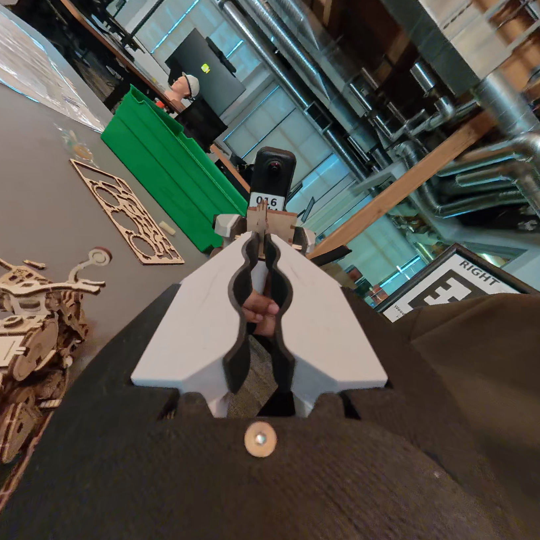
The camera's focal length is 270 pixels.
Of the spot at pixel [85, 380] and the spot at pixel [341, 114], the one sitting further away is the spot at pixel [341, 114].
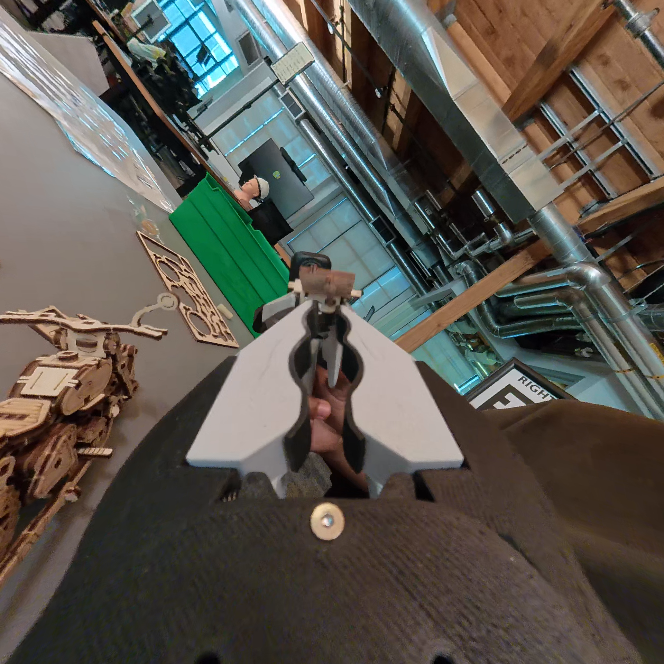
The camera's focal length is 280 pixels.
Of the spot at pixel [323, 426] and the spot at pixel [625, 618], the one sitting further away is the spot at pixel [323, 426].
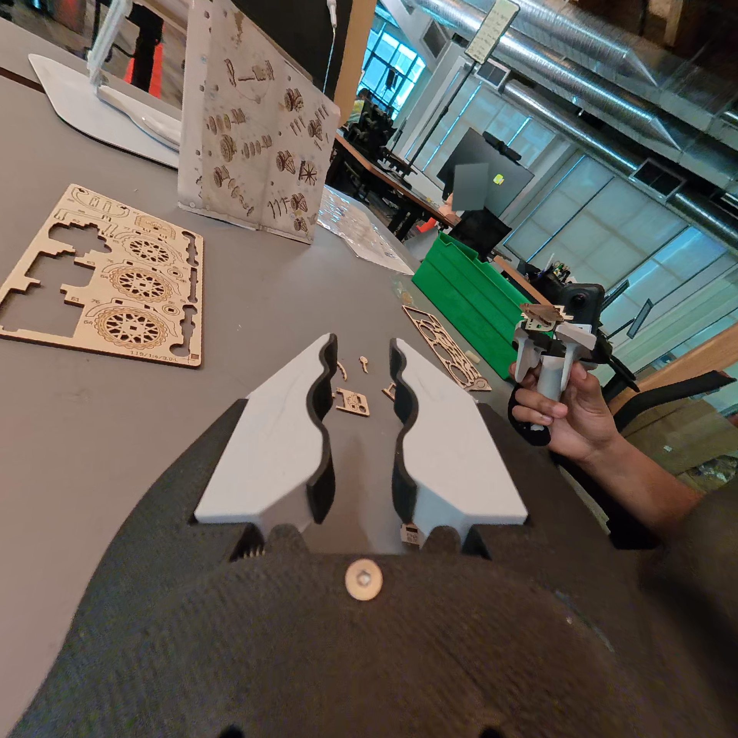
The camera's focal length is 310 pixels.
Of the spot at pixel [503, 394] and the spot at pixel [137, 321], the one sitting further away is the spot at pixel [503, 394].
